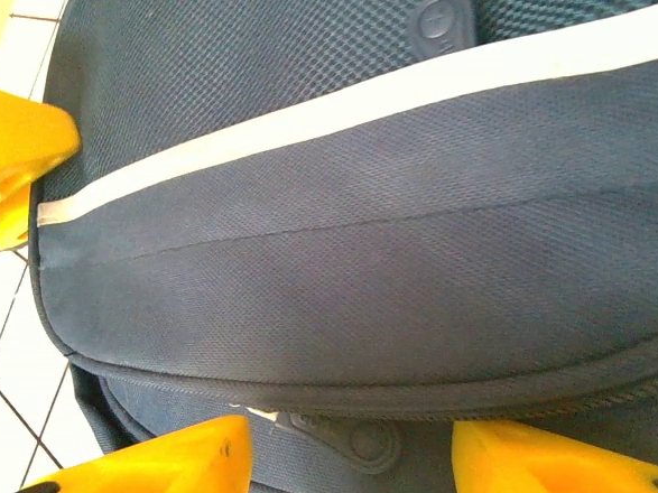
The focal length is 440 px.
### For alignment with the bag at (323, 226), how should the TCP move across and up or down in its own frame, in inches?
left 0.2 and up 1.5

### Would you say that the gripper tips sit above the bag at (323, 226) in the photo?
no

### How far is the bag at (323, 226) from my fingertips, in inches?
1.8

